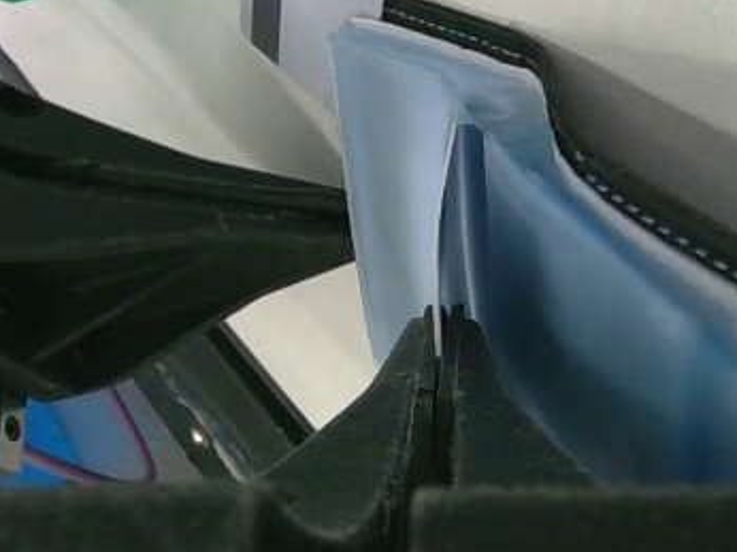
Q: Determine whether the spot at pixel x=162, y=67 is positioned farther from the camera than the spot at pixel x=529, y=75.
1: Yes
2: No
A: 1
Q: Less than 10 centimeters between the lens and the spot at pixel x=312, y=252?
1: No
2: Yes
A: 1
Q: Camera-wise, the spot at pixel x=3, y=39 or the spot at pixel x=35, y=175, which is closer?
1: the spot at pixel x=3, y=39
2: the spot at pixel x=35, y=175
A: 2
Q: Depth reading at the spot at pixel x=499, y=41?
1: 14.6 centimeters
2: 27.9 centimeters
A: 1
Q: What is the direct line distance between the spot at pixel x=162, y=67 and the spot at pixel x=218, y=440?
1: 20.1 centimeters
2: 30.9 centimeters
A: 1
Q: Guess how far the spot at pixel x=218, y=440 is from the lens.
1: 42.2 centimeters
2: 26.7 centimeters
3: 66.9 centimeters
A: 1
